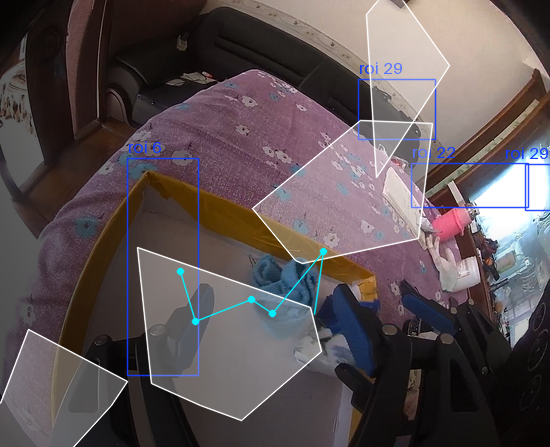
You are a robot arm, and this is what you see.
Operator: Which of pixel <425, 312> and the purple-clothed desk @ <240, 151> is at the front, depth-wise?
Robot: pixel <425, 312>
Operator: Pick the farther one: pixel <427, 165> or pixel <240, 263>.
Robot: pixel <427, 165>
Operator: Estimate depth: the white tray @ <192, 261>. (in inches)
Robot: 6.0 in
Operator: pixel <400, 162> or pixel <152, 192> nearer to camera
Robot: pixel <152, 192>
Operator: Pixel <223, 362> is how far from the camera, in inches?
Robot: 5.1 in
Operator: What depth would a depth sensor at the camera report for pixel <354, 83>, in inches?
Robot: 42.2 in
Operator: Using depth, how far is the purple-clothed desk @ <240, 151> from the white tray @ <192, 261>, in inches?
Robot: 5.5 in
